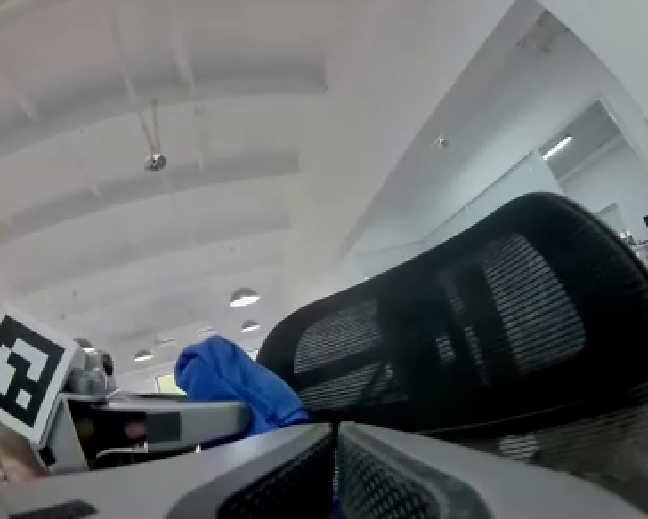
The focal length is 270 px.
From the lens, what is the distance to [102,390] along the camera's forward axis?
0.498ft

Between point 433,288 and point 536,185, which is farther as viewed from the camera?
point 536,185

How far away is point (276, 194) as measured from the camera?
4.15m

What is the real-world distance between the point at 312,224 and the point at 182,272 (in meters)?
2.71

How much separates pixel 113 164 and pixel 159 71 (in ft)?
4.39

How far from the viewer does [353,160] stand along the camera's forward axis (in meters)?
2.47

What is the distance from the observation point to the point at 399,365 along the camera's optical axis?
0.22 m

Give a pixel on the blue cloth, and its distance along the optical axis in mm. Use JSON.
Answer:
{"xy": [237, 377], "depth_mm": 194}

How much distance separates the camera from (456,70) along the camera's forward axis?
1.21 meters

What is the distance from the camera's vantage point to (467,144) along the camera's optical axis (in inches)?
121.80

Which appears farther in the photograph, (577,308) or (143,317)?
(143,317)

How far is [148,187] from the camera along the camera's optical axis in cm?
319.2

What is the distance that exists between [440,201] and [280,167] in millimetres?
2413

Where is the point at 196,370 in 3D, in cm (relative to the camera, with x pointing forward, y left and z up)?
(19.4, 10.3, -8.7)

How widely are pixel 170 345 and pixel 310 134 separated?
6.01 meters

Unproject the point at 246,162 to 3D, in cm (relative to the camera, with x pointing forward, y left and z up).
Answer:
(348.9, 102.6, 130.2)

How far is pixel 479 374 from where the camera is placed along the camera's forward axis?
169 mm

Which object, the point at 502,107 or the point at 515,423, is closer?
the point at 515,423
